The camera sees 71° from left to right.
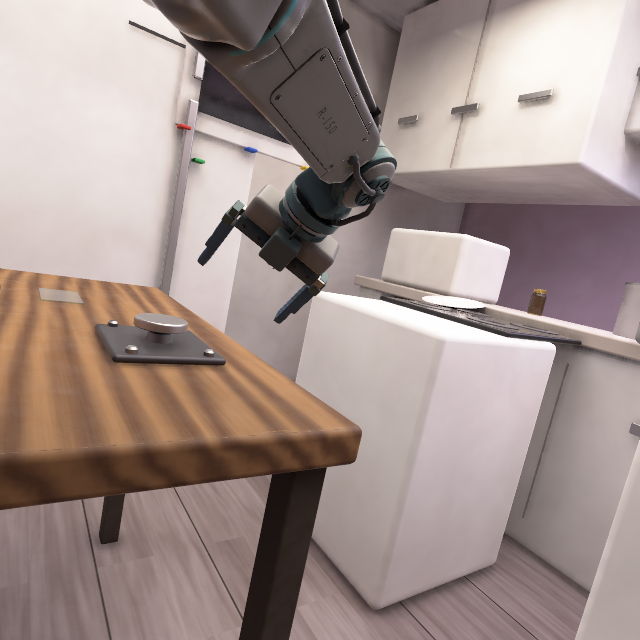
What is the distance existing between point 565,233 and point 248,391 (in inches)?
135.91

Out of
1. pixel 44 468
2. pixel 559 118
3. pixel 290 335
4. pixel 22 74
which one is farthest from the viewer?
pixel 290 335

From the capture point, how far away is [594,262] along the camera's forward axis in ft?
10.34

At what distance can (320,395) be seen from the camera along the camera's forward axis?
1603 millimetres

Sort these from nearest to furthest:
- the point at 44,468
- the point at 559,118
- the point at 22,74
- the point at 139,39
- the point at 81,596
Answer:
the point at 44,468 → the point at 81,596 → the point at 22,74 → the point at 139,39 → the point at 559,118

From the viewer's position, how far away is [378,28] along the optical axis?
318.8cm

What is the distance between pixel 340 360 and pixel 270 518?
98.3 cm

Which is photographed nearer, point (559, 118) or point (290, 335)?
point (559, 118)

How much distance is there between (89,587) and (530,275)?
345.2cm

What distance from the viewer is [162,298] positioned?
1.16 meters

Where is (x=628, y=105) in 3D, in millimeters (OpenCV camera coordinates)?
(1453, -1010, 2087)

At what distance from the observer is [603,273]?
309.9cm

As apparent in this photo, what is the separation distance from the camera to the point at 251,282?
3102 mm

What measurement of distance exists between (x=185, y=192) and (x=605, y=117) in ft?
6.17

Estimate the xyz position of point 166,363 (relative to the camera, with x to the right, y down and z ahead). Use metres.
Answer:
(-0.215, 0.061, 0.621)

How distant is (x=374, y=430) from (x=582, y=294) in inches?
101.52

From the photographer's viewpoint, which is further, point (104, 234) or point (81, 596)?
point (104, 234)

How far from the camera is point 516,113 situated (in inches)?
89.06

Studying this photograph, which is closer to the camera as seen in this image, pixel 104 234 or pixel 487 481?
pixel 487 481

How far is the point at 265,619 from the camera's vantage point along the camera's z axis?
0.55 meters

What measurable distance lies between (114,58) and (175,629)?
172.8cm

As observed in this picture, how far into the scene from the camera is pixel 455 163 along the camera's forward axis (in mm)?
2554

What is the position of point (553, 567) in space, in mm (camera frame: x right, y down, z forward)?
(896, 950, 1702)
